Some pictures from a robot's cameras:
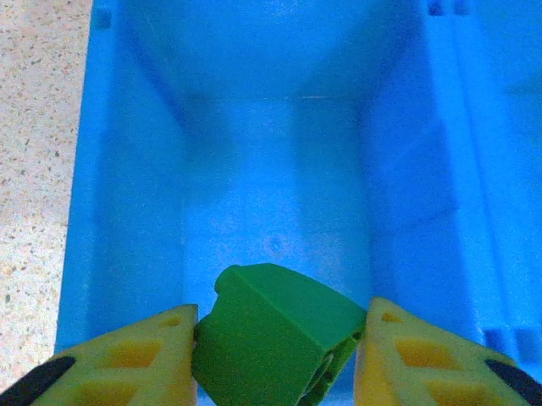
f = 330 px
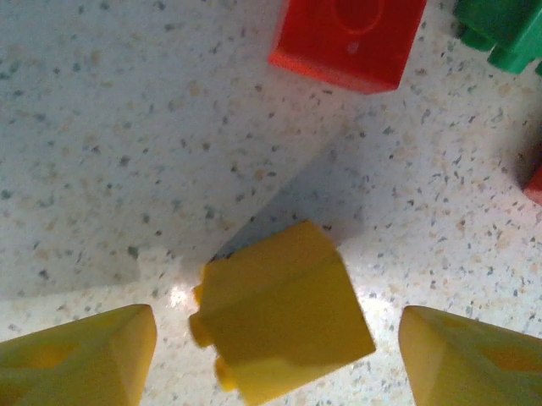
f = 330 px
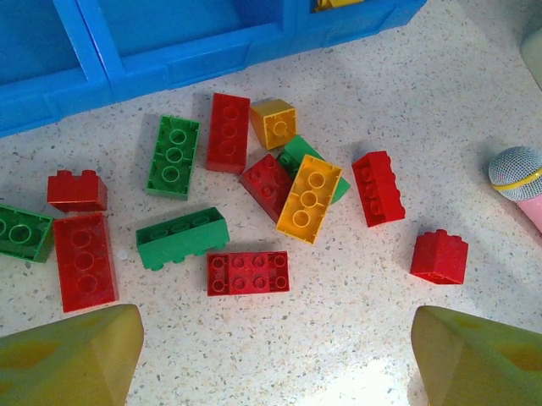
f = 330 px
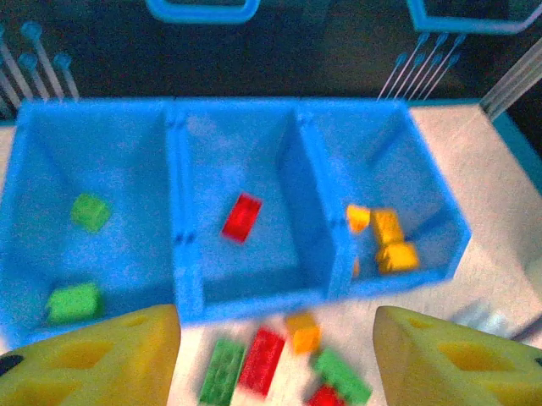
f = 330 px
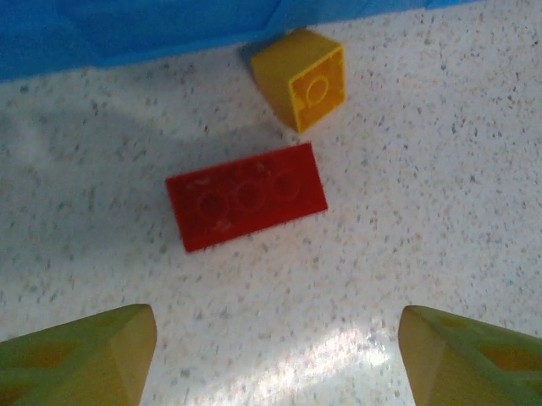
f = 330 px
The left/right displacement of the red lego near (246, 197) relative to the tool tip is 12 millimetres left.
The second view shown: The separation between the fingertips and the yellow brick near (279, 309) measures 10 millimetres.
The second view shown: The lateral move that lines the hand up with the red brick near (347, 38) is 17 millimetres right.
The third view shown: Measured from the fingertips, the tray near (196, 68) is 226 millimetres away.
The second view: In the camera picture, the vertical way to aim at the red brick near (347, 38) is up.
